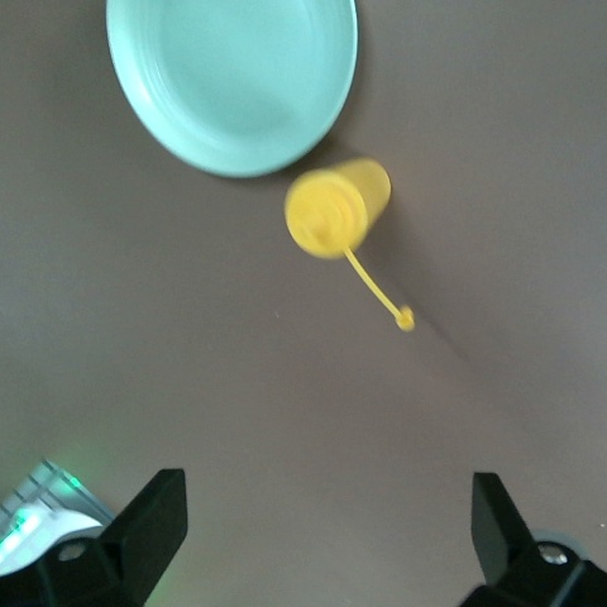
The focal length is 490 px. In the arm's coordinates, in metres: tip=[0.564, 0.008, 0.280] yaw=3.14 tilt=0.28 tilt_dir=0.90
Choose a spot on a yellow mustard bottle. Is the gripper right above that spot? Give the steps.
Yellow mustard bottle: at (335, 209)
Where the gripper would land: (405, 269)
Error right in the picture ≈ -0.027 m
Error up in the picture ≈ 0.073 m
Picture right, in the arm's axes = (cos(yaw), sin(yaw)) = (cos(3.14), sin(3.14)) = (-1.000, 0.002)
Picture up, in the arm's axes = (-sin(yaw), cos(yaw)) = (-0.002, -1.000)
Move = error right · picture right + error up · picture up = -0.027 · (-1.000, 0.002) + 0.073 · (-0.002, -1.000) = (0.027, -0.073) m
Goal = tip + move = (0.564, 0.008) + (0.027, -0.073) = (0.591, -0.065) m
Distance to move = √(0.027² + (-0.073)²) = 0.078 m
Lined up (within 0.02 m)? 0.078 ≥ 0.02, so no
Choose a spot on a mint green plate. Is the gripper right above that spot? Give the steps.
Mint green plate: at (230, 76)
Where the gripper would land: (405, 269)
Error right in the picture ≈ -0.143 m
Error up in the picture ≈ 0.159 m
Picture right, in the arm's axes = (cos(yaw), sin(yaw)) = (cos(3.14), sin(3.14)) = (-1.000, 0.002)
Picture up, in the arm's axes = (-sin(yaw), cos(yaw)) = (-0.002, -1.000)
Move = error right · picture right + error up · picture up = -0.143 · (-1.000, 0.002) + 0.159 · (-0.002, -1.000) = (0.143, -0.159) m
Goal = tip + move = (0.564, 0.008) + (0.143, -0.159) = (0.707, -0.151) m
Distance to move = √(0.143² + (-0.159)²) = 0.214 m
Lined up (within 0.02 m)? 0.214 ≥ 0.02, so no
